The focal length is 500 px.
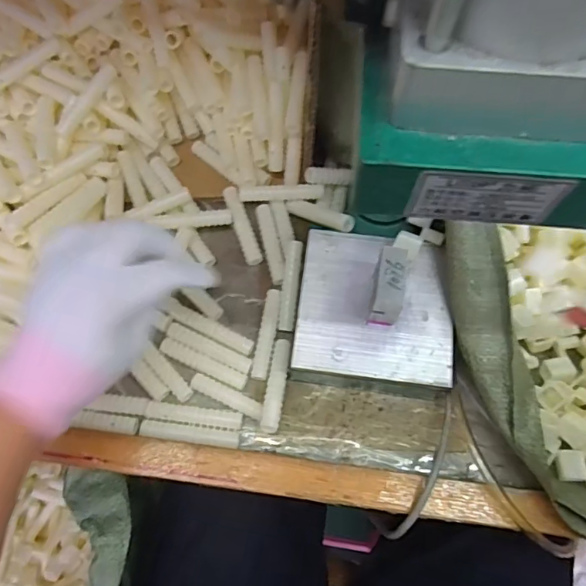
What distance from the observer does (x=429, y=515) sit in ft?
1.230

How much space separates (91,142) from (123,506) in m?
0.338

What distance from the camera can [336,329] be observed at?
39.5 centimetres

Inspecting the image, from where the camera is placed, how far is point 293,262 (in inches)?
17.34

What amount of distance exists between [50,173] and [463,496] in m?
0.430

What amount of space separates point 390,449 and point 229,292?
0.196 m

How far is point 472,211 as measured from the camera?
182 mm

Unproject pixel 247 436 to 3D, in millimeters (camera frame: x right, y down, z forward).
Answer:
(-37, 117, 411)

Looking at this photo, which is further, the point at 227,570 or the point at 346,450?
the point at 227,570

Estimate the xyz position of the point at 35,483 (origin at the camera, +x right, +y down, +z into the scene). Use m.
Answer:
(-0.364, 0.269, 0.714)

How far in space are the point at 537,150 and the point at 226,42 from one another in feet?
1.235

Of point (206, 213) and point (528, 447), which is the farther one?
point (206, 213)

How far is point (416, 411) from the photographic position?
42.2cm

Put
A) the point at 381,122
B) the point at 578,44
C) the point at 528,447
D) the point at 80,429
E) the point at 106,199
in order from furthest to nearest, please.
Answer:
the point at 106,199 → the point at 80,429 → the point at 528,447 → the point at 381,122 → the point at 578,44

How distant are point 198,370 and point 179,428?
0.049 metres

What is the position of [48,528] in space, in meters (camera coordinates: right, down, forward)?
(-0.336, 0.323, 0.693)

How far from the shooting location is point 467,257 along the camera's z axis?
1.230 feet

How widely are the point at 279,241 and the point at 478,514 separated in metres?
0.275

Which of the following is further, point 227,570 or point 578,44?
point 227,570

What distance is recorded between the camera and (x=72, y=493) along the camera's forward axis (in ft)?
1.584

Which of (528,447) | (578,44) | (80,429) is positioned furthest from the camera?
(80,429)

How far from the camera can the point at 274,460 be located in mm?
390

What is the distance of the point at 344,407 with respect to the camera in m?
0.423
